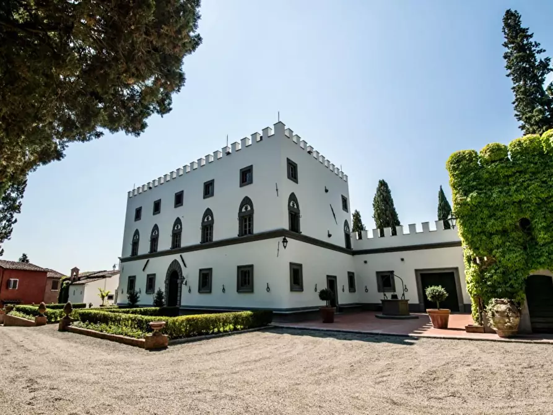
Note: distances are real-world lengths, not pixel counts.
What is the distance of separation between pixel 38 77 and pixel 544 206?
1365 centimetres

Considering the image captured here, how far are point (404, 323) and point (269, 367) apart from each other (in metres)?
9.11

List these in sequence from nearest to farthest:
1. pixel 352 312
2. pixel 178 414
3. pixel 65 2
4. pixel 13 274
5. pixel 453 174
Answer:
pixel 178 414 → pixel 65 2 → pixel 453 174 → pixel 352 312 → pixel 13 274

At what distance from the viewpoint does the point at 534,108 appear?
1599 centimetres

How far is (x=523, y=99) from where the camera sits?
16.5 m

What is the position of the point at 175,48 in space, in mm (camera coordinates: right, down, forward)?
(-2004, -3165, 5711)

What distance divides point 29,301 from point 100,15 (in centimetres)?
3637

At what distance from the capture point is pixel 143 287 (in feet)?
70.9

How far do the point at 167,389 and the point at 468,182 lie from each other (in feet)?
37.6

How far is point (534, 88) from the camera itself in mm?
16297

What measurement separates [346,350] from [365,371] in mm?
2079

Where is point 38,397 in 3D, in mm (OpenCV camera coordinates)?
(-3739, 2986, 4512)

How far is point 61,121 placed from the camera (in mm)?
6262

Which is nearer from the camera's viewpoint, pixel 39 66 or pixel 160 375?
pixel 39 66

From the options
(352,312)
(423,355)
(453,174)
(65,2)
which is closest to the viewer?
(65,2)

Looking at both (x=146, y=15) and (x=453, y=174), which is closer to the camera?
(x=146, y=15)

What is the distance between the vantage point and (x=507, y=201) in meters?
9.89

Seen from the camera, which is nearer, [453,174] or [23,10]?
[23,10]

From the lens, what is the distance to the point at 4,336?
11.4 metres

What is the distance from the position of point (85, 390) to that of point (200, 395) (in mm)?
1998

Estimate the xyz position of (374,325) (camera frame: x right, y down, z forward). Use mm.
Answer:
(4193, 5023, 12250)

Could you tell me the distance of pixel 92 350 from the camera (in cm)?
812

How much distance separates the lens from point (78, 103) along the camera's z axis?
600cm
